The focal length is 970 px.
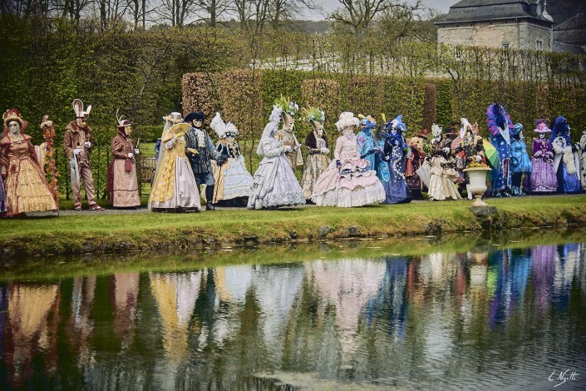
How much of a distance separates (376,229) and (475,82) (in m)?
13.3

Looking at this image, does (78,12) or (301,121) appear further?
(78,12)

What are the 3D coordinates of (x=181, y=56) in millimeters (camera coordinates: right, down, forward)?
(-2698, -3352, 23609)

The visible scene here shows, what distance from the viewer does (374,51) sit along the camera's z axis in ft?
86.7

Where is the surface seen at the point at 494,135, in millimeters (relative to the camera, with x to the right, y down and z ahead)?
(4908, -1464, 23688)

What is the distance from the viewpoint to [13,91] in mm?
20156

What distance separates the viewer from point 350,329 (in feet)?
28.5

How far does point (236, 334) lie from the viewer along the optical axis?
8531 millimetres

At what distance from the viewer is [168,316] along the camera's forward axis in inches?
369

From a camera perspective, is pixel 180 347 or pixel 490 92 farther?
pixel 490 92

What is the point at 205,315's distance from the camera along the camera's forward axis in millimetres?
9406

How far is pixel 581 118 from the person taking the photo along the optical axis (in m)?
30.5

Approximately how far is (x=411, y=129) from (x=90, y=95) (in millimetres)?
10227

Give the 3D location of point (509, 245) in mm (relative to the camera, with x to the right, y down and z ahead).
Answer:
(3375, 782, 15164)

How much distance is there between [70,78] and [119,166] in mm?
2581

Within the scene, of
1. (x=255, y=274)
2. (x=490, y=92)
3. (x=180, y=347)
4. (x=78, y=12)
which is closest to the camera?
(x=180, y=347)

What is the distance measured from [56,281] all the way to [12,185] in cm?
589

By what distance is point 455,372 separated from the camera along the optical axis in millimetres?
7219

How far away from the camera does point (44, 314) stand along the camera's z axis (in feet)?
31.2

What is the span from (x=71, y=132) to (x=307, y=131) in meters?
8.88

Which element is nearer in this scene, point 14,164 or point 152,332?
point 152,332

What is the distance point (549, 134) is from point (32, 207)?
1875 cm

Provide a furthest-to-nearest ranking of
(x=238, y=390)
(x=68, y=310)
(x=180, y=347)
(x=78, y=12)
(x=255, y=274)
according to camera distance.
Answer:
(x=78, y=12), (x=255, y=274), (x=68, y=310), (x=180, y=347), (x=238, y=390)
